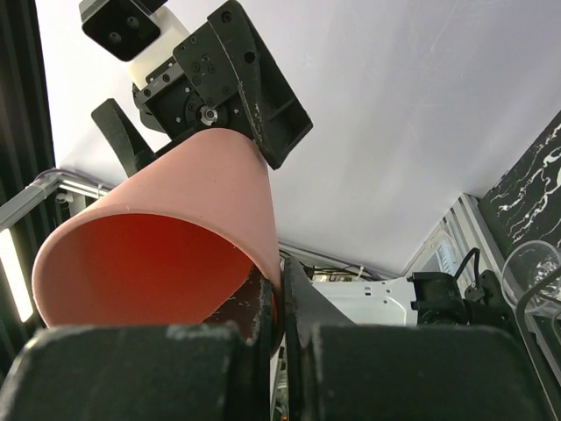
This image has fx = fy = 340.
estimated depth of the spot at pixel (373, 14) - 56 cm.
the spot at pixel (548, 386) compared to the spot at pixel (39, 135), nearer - The spot at pixel (548, 386).
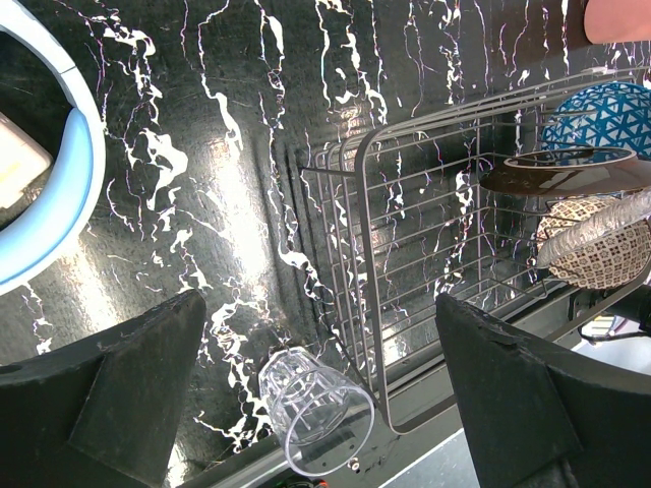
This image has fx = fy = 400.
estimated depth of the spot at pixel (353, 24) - 34 cm.
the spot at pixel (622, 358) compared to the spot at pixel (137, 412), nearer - The spot at pixel (137, 412).
